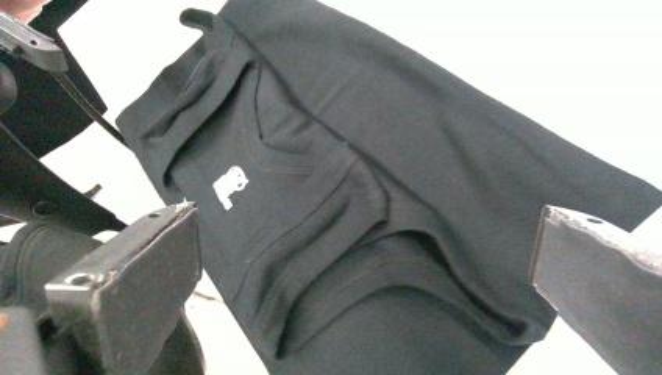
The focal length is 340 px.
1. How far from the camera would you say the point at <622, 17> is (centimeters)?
Somewhere near 20.5 cm.
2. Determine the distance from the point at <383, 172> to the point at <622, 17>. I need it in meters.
About 0.172 m.
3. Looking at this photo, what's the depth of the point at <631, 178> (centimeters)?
Roughly 16.8 cm.
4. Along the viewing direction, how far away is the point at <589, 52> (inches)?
8.0 in.
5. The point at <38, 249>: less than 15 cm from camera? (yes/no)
No.
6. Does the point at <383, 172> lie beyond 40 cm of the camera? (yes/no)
No.
